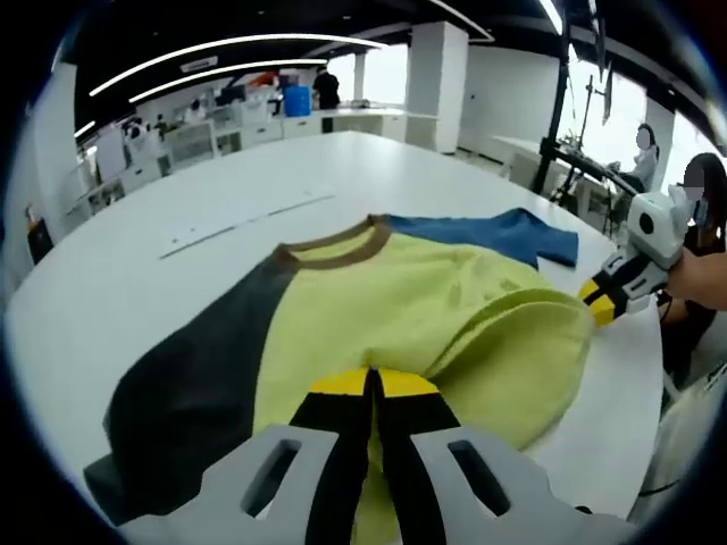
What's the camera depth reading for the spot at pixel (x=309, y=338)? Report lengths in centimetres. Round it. 17 cm
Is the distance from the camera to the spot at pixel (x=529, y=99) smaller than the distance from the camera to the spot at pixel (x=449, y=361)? no
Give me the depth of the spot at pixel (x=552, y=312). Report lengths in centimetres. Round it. 13 cm
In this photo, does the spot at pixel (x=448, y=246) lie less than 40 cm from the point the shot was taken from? yes
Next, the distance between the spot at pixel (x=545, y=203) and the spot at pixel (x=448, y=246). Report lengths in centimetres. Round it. 39 cm
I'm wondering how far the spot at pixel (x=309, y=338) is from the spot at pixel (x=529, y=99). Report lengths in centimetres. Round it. 481 cm
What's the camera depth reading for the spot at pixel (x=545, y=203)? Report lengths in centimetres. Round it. 45 cm
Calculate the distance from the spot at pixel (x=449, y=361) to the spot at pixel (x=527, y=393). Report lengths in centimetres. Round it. 6 cm
